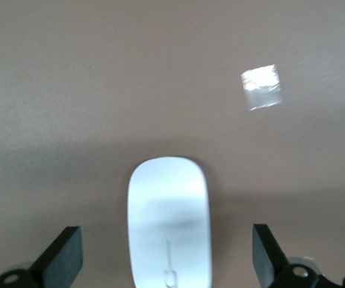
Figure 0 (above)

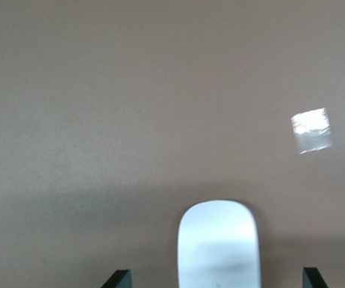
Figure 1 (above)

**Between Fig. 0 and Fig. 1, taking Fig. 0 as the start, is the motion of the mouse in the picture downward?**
yes

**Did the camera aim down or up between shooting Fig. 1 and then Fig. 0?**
down

